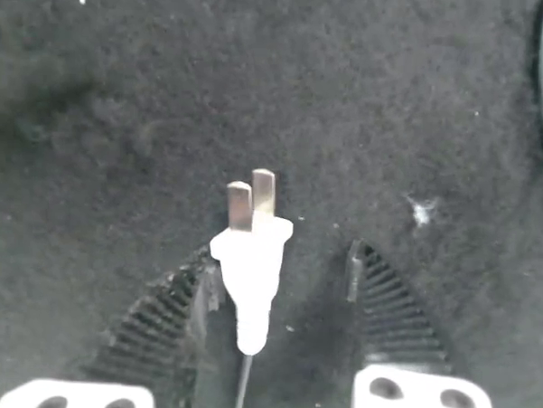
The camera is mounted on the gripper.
Looking at the white two-prong plug located at (x=249, y=254) and the point at (x=268, y=404), the camera sits closer to the white two-prong plug located at (x=249, y=254).
Relative to the camera, the point at (x=480, y=191) sits at a depth of 123 mm.
From the lens, the point at (x=4, y=92) is about 99 mm away.
